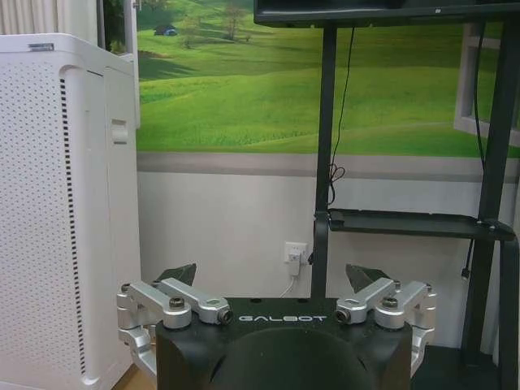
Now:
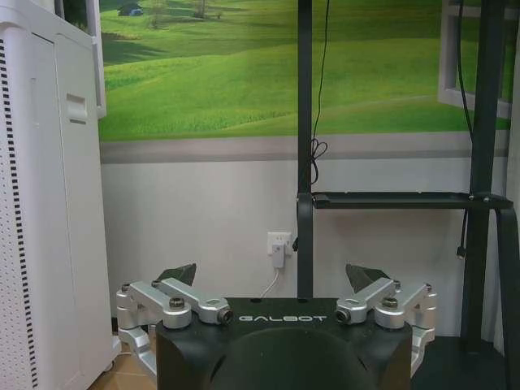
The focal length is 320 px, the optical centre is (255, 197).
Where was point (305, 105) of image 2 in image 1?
[326, 130]
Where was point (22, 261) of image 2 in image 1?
[75, 268]
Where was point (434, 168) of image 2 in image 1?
[445, 191]
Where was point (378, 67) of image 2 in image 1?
[397, 94]
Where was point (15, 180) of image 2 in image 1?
[70, 200]
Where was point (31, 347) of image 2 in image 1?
[80, 340]
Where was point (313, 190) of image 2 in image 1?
[329, 208]
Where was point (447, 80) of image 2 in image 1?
[463, 108]
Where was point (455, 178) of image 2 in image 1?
[465, 201]
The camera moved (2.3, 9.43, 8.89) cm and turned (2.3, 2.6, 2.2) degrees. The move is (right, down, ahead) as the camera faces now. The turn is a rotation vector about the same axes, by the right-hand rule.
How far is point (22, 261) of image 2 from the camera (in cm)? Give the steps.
Same point in image 1: (75, 268)
Lens distortion: small
With the camera's turn undone = (75, 268) rotated by (-2.3, -2.6, -2.2) degrees = (57, 291)
Disparity in x = 57 - 22 = 35 px
Pixels from centre = 57 - 255 = -198 px
Depth = (focal length * move right - pixels from centre * move ahead) / disparity = (320 * 2.3 - (-198) * 8.89) / 35 = (736 - (-1760.22)) / 35 = 2496.22 / 35 = 71.3 cm
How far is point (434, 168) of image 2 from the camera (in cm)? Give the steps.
Same point in image 1: (445, 191)
Lens distortion: small
With the camera's turn undone = (445, 191) rotated by (-2.3, -2.6, -2.2) degrees = (426, 197)
Disparity in y = 197 - 168 = 29 px
Pixels from centre = 197 - 197 = 0 px
Depth = (focal length * move down - pixels from centre * move ahead) / disparity = (320 * 9.43 - 0 * 8.89) / 29 = (3017.6 - 0) / 29 = 3017.6 / 29 = 104.1 cm
